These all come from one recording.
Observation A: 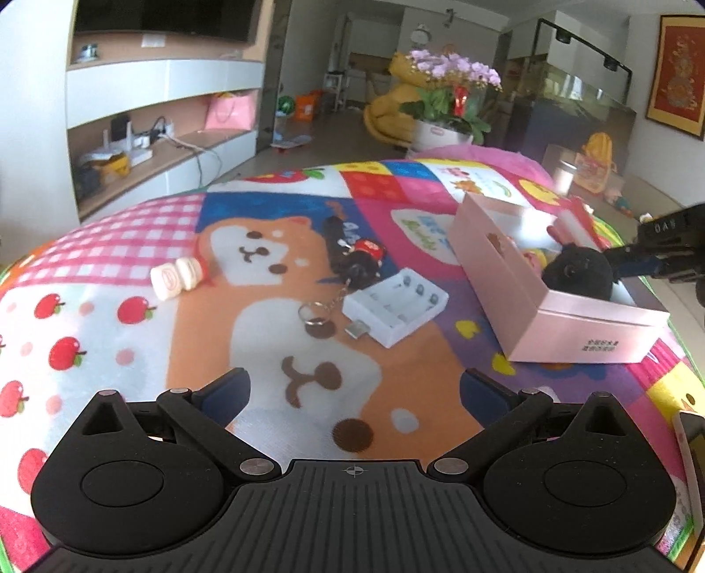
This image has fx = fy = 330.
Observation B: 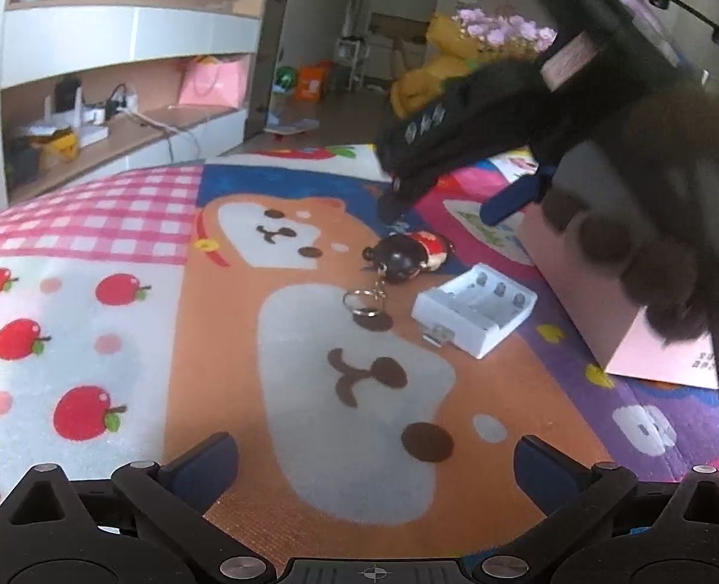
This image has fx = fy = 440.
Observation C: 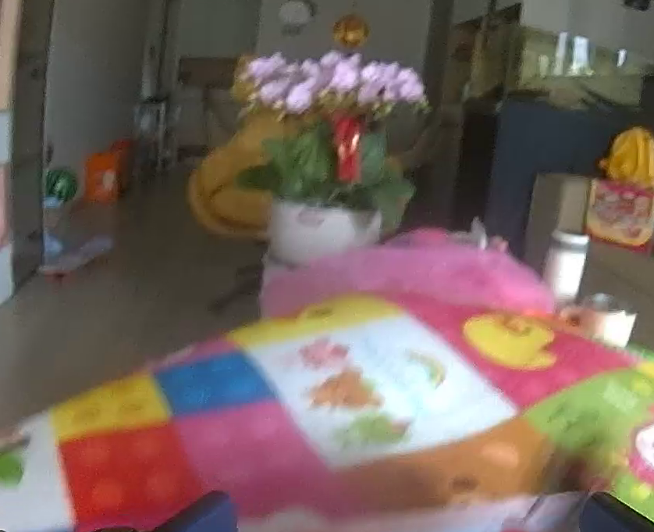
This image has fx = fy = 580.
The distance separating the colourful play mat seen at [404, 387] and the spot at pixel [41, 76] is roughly 96 in.
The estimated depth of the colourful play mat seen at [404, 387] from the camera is 21 in.
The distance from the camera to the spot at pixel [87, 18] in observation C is 140 in.
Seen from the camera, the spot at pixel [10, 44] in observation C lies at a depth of 77 in.
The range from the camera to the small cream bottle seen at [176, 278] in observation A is 9 in.
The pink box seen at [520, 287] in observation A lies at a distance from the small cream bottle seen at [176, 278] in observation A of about 10 in.
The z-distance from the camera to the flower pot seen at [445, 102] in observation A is 45 in.
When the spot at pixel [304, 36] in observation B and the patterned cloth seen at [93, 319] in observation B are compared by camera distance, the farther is the spot at pixel [304, 36] in observation B.
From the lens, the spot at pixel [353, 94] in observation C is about 46 in away.
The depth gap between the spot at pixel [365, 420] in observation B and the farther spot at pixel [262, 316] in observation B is 2 in.
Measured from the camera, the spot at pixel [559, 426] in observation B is 8 in away.
